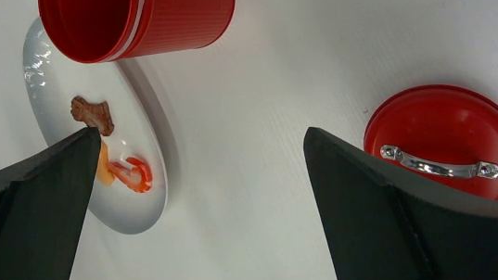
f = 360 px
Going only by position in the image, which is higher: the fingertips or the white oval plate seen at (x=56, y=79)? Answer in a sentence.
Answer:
In the image, the white oval plate seen at (x=56, y=79) appears higher than the fingertips.
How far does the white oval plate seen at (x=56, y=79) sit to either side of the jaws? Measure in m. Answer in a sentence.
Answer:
The lateral offset of the white oval plate from the gripper fingertips is 0.213 m left.
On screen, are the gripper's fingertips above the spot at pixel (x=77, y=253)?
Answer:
Yes.
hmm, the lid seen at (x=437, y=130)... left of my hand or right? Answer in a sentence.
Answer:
To bring the tool in line with the lid seen at (x=437, y=130), nudge it right.
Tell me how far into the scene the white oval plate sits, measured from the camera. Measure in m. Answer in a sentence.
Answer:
The white oval plate lies at roughly 0.524 m from the camera.
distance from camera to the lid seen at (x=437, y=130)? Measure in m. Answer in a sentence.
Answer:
Judging by eye, the lid seen at (x=437, y=130) is 0.271 m from the camera.
